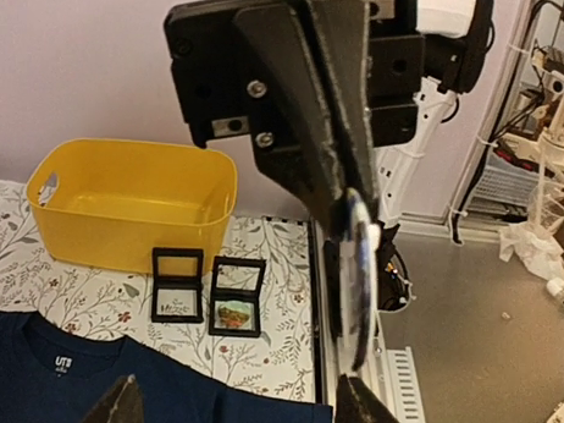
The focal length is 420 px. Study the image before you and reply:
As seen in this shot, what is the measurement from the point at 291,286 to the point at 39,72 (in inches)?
23.27

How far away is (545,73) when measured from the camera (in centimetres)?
61.4

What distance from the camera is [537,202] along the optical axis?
74.5 centimetres

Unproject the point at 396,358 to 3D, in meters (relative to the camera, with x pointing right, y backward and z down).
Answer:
(0.161, -0.544, 0.205)

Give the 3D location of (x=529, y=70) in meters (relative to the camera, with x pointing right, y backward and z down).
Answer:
(0.440, -0.617, -0.236)

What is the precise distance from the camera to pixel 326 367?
0.520 meters

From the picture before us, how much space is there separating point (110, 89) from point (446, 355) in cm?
70.4

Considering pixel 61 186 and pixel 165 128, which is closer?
pixel 61 186

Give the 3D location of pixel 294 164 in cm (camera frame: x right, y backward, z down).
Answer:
(0.5, -14.7, -1.7)

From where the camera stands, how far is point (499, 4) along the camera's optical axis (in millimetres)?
578

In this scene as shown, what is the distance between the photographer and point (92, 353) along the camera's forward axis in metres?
0.462

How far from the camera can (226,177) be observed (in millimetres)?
676

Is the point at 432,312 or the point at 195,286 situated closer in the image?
the point at 195,286

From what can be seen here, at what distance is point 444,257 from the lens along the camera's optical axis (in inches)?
29.30

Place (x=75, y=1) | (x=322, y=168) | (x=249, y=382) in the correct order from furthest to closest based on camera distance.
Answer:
(x=75, y=1)
(x=249, y=382)
(x=322, y=168)

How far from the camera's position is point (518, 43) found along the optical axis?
0.597m

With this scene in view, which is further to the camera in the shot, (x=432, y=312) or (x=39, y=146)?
(x=39, y=146)

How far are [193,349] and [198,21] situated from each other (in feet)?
1.500

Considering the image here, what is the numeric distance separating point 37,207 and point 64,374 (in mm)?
228

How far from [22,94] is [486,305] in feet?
3.081

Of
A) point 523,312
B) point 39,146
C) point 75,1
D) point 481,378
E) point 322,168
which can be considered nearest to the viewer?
point 322,168

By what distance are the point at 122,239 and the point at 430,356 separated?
1.522 ft

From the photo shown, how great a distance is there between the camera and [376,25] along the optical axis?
5.99 inches
